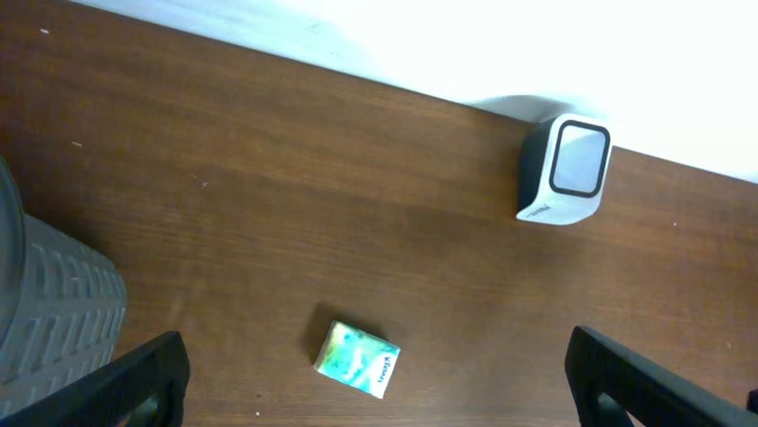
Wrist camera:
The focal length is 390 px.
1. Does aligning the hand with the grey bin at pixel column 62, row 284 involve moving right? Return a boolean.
False
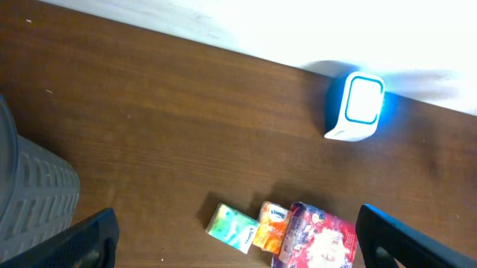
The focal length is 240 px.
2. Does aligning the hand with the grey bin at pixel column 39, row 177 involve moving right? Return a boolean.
False
